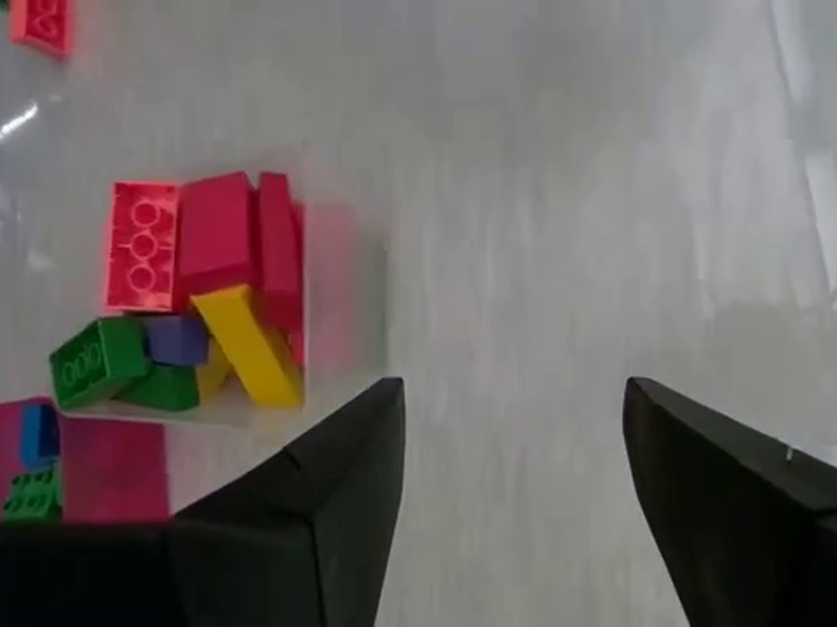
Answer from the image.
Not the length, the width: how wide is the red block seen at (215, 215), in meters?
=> 0.034 m or so.
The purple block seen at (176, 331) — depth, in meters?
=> About 0.280 m.
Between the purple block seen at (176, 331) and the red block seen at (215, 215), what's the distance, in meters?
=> About 0.064 m.
